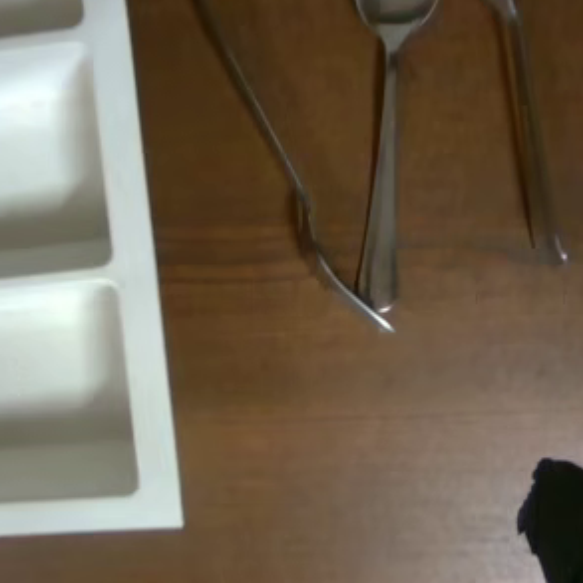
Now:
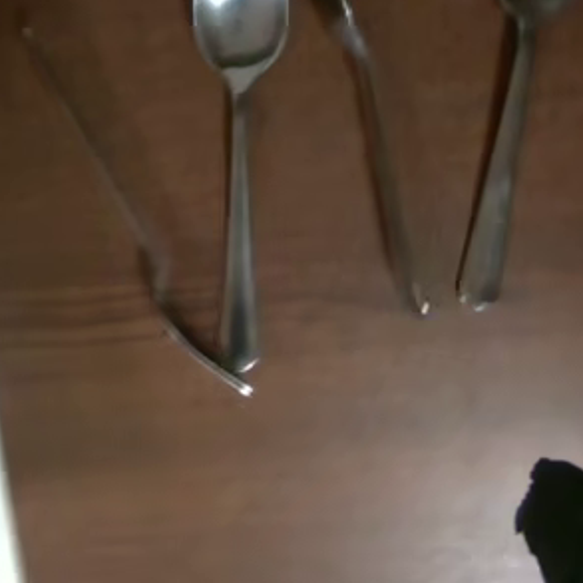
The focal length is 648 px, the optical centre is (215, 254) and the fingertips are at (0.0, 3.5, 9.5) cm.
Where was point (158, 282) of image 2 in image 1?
[305, 226]
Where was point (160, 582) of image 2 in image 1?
[293, 513]
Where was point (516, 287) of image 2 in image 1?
out of view
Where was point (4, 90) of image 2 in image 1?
[170, 42]
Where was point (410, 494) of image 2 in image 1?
[534, 442]
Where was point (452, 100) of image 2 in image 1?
out of view
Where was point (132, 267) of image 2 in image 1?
[281, 211]
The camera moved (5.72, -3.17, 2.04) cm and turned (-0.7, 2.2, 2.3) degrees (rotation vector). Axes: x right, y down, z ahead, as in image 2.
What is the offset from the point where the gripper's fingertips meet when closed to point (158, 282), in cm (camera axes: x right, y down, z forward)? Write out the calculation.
In image 1: (305, 226)
Lens distortion: small
Corrected for the turn = (305, 226) rotated by (0.7, -2.2, -2.3) degrees = (278, 215)
Disparity in x = 278 - 158 = 120 px
Pixels from centre = 278 - 215 = 63 px
Depth = (focal length * move right - pixels from centre * move ahead) / disparity = (648 * 5.72 - 63 * 2.04) / 120 = (3706.56 - 128.52) / 120 = 3578.04 / 120 = 29.8 cm
Right of the camera = (x - centre x) * depth / focal length = (158 - 215) * 29.8 / 648 = -2.6 cm
Down from the camera = (y - centre y) * depth / focal length = (282 - 254) * 29.8 / 648 = 1.3 cm
Offset = (right, down, depth) - fingertips = (-2.6, 1.3, 29.8) - (0.0, 3.5, 9.5) = (-2.6, -2.2, 20.3) cm
Between the fingers? no
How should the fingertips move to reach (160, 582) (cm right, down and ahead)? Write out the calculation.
In image 1: (293, 513)
Lens distortion: small
Corrected for the turn = (293, 513) rotated by (0.7, -2.2, -2.3) degrees = (278, 500)
Disparity in x = 278 - 160 = 118 px
Pixels from centre = 278 - 215 = 63 px
Depth = (focal length * move right - pixels from centre * move ahead) / disparity = (648 * 5.72 - 63 * 2.04) / 118 = (3706.56 - 128.52) / 118 = 3578.04 / 118 = 30.3 cm
Right of the camera ≈ -2.6 cm
Down from the camera ≈ 15.5 cm
Offset = (right, down, depth) - fingertips = (-2.6, 15.5, 30.3) - (0.0, 3.5, 9.5) = (-2.6, 12.0, 20.8) cm
Between the fingers? no
